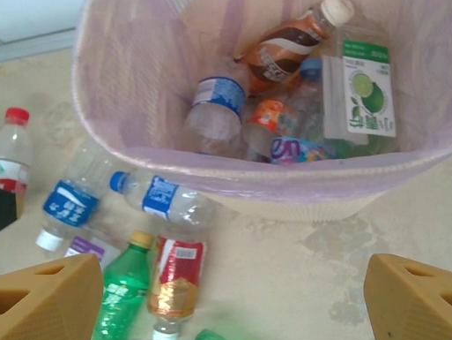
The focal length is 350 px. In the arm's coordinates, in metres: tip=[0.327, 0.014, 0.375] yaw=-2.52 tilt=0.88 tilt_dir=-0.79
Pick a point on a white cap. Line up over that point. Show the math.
White cap: pixel (337, 8)
Where the gripper would land: (292, 286)
Error right in the picture ≈ 0.068 m
Error up in the picture ≈ 0.251 m
Picture right, in the arm's axes = (cos(yaw), sin(yaw)) = (cos(-2.52), sin(-2.52)) = (-0.813, -0.582)
Picture up, in the arm's axes = (-sin(yaw), cos(yaw)) = (0.582, -0.813)
Move = error right × picture right + error up × picture up = 0.068 × (-0.813, -0.582) + 0.251 × (0.582, -0.813) = (0.091, -0.244) m
New position = tip + move = (0.327, 0.014) + (0.091, -0.244) = (0.418, -0.230) m
Length of the move = √(0.091² + (-0.244)²) = 0.260 m
Lined up before the move (within 0.02 m)? 0.260 ≥ 0.02, so no
